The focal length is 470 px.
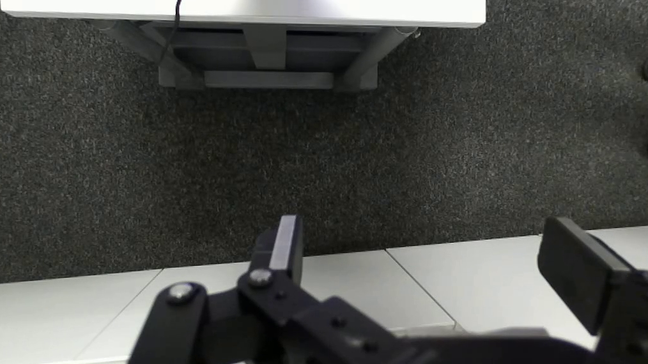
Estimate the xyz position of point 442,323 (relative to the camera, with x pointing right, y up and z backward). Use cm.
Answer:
(21.9, -26.1, -85.5)

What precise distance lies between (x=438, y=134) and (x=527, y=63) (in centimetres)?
33.0

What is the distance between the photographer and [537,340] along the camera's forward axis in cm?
10.0

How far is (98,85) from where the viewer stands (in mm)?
1172

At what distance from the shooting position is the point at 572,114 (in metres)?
1.343

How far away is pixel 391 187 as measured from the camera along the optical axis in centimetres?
130.1

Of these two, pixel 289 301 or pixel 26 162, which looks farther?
pixel 26 162

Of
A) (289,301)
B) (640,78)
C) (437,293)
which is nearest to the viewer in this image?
(289,301)

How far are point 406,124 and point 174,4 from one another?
32.38 inches

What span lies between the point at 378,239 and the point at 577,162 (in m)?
0.643

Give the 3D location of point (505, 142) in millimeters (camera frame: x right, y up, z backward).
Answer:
(522, 115, -1327)

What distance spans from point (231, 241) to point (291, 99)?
1.354 ft

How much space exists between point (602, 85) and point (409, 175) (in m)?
0.634

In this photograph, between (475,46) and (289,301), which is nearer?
(289,301)

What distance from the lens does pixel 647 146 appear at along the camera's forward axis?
1390 mm

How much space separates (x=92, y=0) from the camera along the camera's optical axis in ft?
1.844

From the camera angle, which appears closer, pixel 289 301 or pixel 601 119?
pixel 289 301

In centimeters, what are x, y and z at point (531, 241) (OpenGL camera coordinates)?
(59.8, -17.0, -132.7)

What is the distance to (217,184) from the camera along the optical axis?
124.3 cm

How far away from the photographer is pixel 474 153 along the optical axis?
1.320 metres

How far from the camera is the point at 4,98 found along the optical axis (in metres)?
1.155

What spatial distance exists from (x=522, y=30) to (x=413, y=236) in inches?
25.97

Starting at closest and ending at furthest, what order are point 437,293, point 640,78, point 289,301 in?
point 289,301 < point 437,293 < point 640,78
